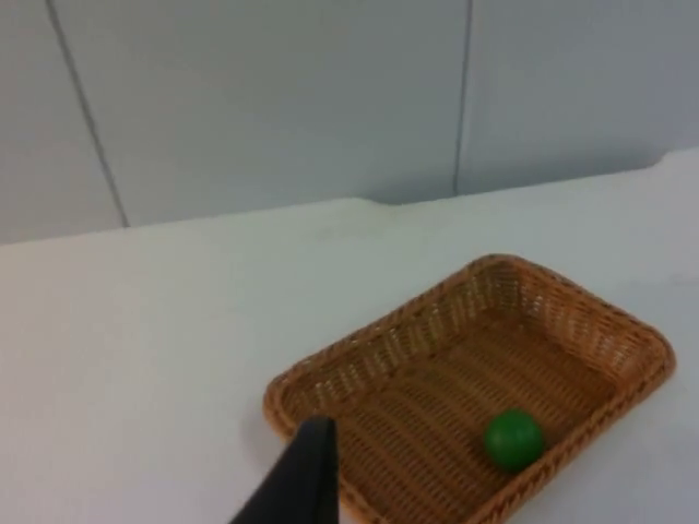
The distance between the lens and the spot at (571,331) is 617 millimetres.
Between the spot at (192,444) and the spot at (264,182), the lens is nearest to the spot at (192,444).
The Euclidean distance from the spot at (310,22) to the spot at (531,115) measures 305 millimetres.
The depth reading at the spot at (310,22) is 681 millimetres.
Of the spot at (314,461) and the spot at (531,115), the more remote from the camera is the spot at (531,115).
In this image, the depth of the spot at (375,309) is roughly 678 millimetres.
